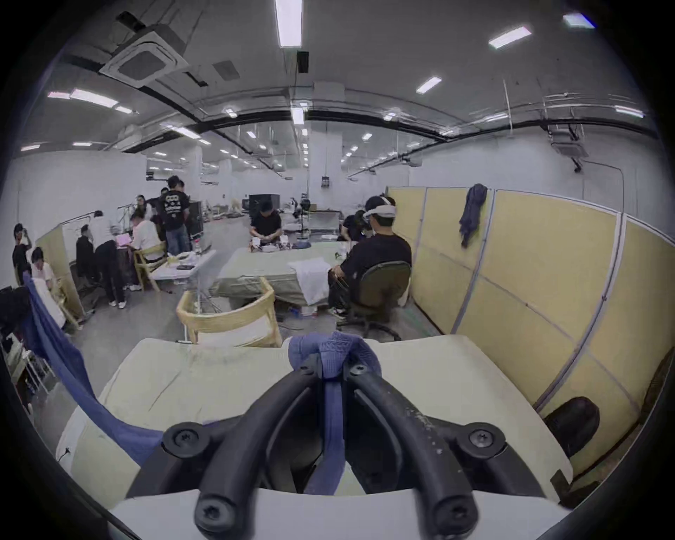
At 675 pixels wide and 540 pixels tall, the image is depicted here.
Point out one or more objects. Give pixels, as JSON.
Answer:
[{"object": "shirt", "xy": [333, 346]}]

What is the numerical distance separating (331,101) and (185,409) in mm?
7053

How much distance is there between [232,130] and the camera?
16.494 ft

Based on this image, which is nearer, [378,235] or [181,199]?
[378,235]

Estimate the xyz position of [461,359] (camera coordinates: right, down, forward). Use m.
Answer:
(0.648, 0.462, 0.846)

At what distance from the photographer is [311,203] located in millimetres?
5867

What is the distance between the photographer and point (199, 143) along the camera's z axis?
4831 millimetres

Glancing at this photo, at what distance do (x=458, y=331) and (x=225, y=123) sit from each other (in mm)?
7003

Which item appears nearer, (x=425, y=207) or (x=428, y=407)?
(x=428, y=407)

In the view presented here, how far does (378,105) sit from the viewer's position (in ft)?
15.99

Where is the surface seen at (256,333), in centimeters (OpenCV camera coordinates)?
(-48.4, 37.2, 108.3)

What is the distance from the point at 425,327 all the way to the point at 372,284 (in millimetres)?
989

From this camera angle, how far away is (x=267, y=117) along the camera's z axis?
435.5 centimetres

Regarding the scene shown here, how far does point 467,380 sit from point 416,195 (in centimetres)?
211.3

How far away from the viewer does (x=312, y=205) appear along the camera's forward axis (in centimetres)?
562.5

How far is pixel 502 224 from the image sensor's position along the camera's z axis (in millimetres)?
1056

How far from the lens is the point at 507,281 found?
1018 mm

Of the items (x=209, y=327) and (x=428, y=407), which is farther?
(x=209, y=327)
